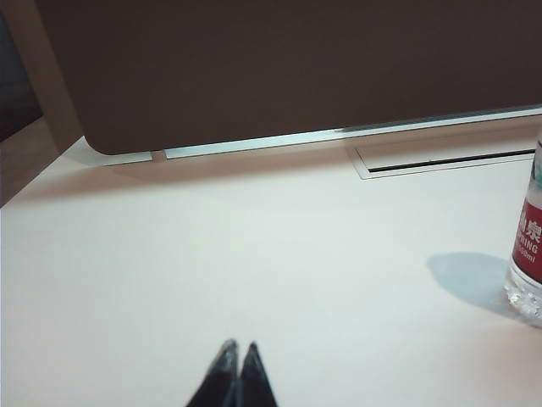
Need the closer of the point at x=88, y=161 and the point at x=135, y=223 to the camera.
the point at x=135, y=223
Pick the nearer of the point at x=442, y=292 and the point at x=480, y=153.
the point at x=442, y=292
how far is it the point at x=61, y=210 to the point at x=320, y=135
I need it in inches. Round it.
16 in
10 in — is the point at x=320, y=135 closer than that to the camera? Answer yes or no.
no
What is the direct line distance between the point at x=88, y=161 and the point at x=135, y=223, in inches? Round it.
11 in
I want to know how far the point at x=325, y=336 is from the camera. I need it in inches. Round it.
11 in
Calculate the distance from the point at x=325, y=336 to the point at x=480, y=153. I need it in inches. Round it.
15 in
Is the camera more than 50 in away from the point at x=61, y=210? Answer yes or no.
no
